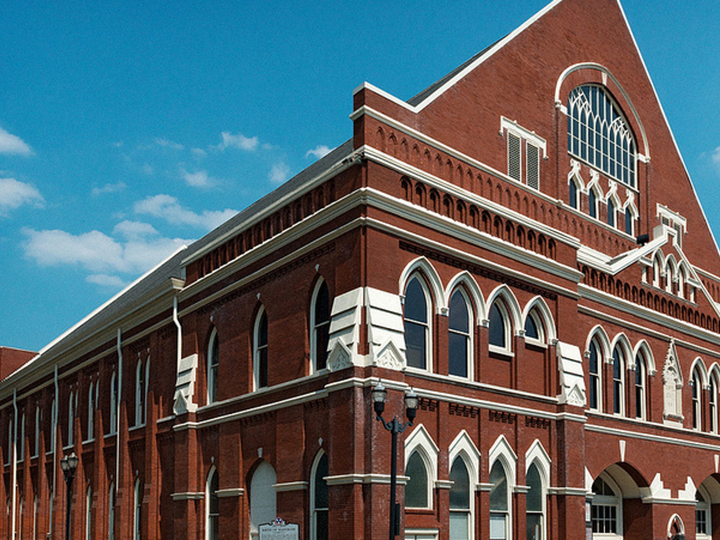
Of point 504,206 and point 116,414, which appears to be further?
point 116,414

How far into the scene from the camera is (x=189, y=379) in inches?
1117

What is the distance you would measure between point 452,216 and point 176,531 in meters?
12.2

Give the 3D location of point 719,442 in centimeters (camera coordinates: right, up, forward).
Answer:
(1255, -602, 3332)

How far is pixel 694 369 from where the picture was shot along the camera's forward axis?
3315 cm

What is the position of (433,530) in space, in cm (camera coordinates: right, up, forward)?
(164, -584, 2160)

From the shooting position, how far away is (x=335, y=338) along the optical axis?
21.5m

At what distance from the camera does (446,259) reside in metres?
23.3

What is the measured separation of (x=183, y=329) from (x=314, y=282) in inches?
310

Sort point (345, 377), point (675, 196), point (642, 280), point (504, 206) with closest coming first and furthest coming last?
1. point (345, 377)
2. point (504, 206)
3. point (642, 280)
4. point (675, 196)

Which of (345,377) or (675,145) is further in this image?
(675,145)

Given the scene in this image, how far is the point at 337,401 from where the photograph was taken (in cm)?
2123

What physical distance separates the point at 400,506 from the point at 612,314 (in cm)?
1221

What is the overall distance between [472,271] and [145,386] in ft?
43.3

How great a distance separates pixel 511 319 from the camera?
982 inches

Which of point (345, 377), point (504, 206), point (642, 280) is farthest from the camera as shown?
point (642, 280)

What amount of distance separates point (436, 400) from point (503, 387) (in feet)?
9.03

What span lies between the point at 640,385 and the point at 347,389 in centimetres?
1348

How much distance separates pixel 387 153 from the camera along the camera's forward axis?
2318 centimetres

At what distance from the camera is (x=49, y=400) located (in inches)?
1647

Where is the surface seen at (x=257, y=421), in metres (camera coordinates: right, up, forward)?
(-2.60, -3.86, 24.75)

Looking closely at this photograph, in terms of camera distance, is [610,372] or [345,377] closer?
[345,377]

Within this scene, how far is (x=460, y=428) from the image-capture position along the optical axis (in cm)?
2271
